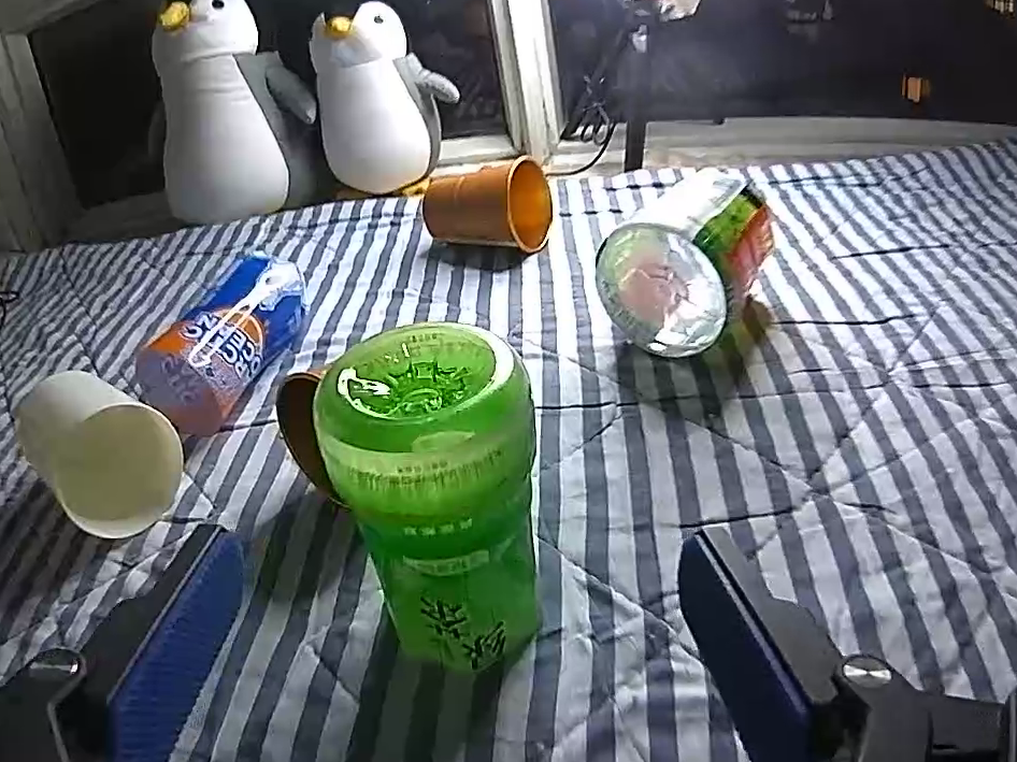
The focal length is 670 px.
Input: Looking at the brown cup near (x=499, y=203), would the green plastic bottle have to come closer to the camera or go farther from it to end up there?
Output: farther
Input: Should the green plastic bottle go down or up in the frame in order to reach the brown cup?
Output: up
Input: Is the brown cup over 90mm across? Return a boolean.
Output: False
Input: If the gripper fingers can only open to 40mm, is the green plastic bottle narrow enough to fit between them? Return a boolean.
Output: False
